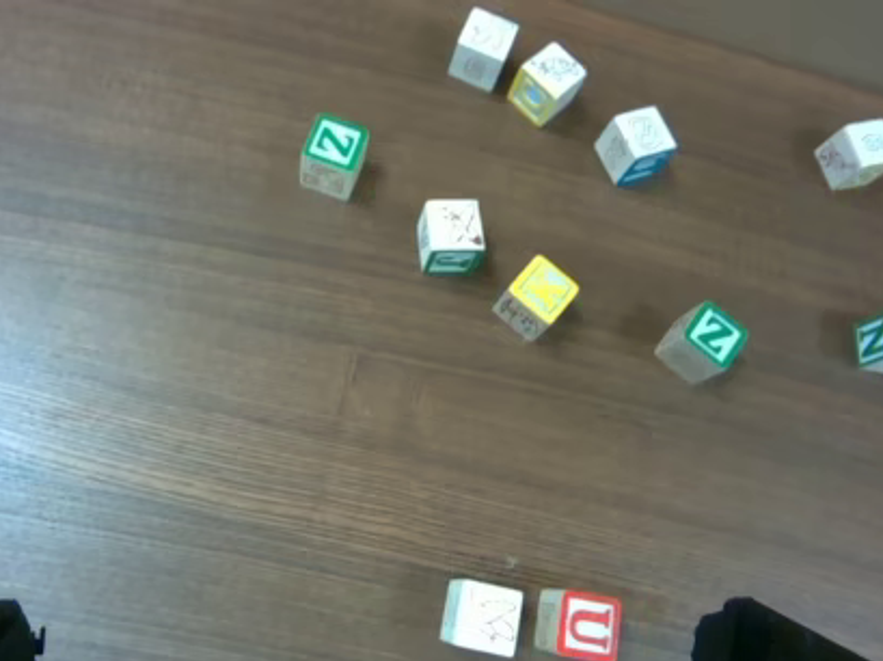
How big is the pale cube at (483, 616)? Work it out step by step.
Actual span ≈ 3.5 cm
Endpoints: (445, 609), (520, 624)
Span in pixels = √((520 − 445)² + (624 − 609)²) = 76 px
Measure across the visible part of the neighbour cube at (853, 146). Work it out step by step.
Actual span ≈ 3.8 cm
Endpoints: (844, 127), (870, 179)
Span in pixels = √((870 − 844)² + (179 − 127)²) = 58 px
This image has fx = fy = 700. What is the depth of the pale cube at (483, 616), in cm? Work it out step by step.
Distance from the camera = focal length × actual span / span in pixels = 700 × 3.5 / 76 = 32.2 cm
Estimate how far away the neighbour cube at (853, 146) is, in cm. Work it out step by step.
Distance from the camera = focal length × actual span / span in pixels = 700 × 3.8 / 58 = 45.9 cm
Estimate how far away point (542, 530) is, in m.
0.37
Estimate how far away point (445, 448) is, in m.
0.38
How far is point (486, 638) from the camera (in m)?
0.33
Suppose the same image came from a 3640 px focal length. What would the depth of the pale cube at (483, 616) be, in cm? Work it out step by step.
Distance from the camera = focal length × actual span / span in pixels = 3640 × 3.5 / 76 = 167.6 cm
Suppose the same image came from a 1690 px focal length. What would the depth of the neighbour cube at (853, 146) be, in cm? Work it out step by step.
Distance from the camera = focal length × actual span / span in pixels = 1690 × 3.8 / 58 = 110.7 cm
